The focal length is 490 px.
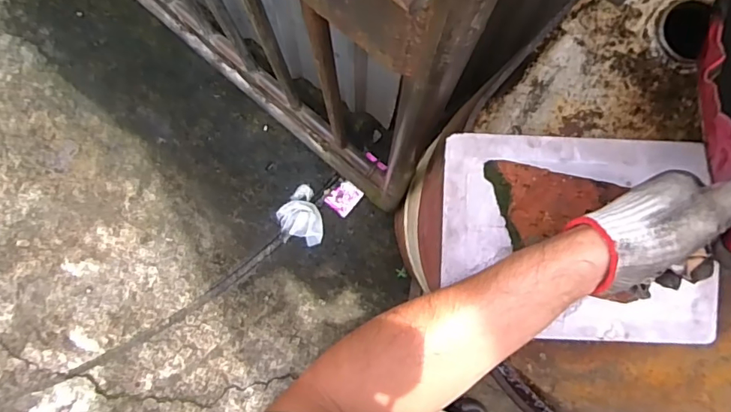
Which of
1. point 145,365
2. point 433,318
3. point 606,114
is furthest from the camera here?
point 145,365

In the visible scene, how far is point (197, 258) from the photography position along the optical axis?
153.6cm

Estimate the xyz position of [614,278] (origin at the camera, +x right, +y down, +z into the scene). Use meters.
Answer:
(0.175, 0.051, 0.354)

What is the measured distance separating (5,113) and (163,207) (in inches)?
25.57

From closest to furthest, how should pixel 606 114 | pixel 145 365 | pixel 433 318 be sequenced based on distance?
pixel 433 318 → pixel 606 114 → pixel 145 365

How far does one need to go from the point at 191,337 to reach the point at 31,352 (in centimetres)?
52.5

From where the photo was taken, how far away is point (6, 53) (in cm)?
166.0

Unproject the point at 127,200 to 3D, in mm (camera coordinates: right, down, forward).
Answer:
(-783, -19, 1564)

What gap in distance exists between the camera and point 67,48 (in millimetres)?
1640

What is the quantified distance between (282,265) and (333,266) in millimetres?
163

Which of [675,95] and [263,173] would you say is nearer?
[675,95]

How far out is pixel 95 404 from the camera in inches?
59.06

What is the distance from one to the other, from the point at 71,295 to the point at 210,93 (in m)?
0.794

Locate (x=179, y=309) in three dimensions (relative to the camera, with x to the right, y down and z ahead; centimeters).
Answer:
(-59.0, 32.6, 152.0)

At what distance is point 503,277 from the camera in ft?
1.180

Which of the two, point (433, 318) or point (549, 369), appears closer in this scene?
point (433, 318)

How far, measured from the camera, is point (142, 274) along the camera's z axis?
5.051ft

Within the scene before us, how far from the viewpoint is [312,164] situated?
5.136 ft

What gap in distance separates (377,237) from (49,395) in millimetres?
1156

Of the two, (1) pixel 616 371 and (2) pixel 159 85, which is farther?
(2) pixel 159 85

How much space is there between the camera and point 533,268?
35.5 cm

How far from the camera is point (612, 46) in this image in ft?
1.765

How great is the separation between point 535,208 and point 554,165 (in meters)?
0.071
